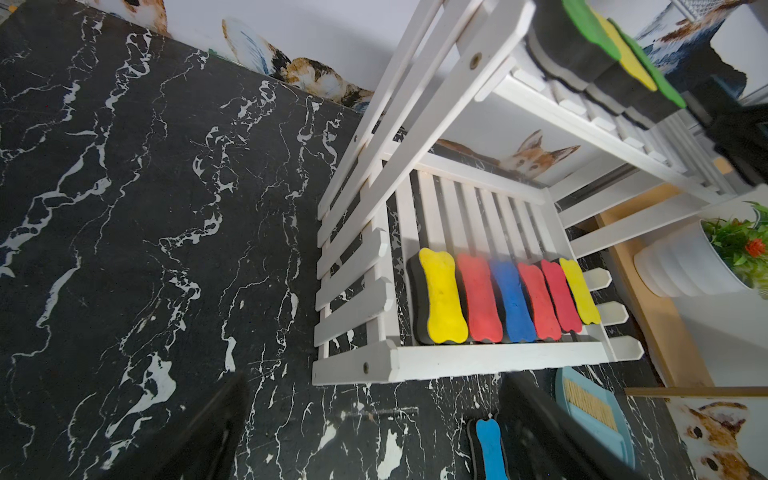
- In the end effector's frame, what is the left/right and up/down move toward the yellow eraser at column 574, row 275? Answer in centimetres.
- Right by 22.9 cm; down by 9.1 cm
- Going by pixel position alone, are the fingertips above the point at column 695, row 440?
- Yes
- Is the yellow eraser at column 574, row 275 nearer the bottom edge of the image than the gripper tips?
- No
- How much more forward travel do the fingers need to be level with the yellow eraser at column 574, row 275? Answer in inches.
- 7.6 in
